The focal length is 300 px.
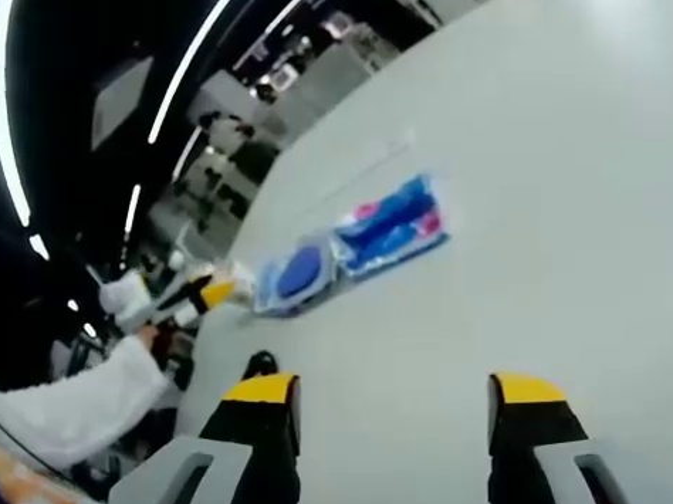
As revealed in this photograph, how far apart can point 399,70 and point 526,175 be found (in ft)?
2.07

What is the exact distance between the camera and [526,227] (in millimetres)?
199

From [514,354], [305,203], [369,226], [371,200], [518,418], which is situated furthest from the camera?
[305,203]

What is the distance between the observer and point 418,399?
0.20m

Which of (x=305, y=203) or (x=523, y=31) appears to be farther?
(x=305, y=203)

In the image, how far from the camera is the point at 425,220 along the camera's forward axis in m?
0.29

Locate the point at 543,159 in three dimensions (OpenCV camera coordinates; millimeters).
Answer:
(181, -83, 211)

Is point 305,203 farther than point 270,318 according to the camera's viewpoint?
Yes

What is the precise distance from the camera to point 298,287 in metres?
0.41

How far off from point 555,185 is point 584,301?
10.5 cm

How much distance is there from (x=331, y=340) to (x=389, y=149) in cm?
30.5

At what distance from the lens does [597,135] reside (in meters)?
0.17

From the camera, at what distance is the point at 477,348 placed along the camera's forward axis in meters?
0.18

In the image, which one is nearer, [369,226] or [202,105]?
[369,226]

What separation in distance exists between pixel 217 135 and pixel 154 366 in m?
3.80

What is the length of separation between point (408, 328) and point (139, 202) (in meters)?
5.62

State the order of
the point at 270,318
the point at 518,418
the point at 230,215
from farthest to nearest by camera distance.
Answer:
the point at 230,215 > the point at 270,318 > the point at 518,418

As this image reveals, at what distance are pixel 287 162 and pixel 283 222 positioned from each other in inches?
17.06

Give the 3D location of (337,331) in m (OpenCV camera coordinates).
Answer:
(-0.001, 0.085, 0.316)

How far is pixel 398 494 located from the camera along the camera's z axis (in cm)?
16.1

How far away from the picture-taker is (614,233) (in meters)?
0.14

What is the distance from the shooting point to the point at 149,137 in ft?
13.21

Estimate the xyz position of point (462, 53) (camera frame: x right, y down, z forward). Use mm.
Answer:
(236, -400, 466)
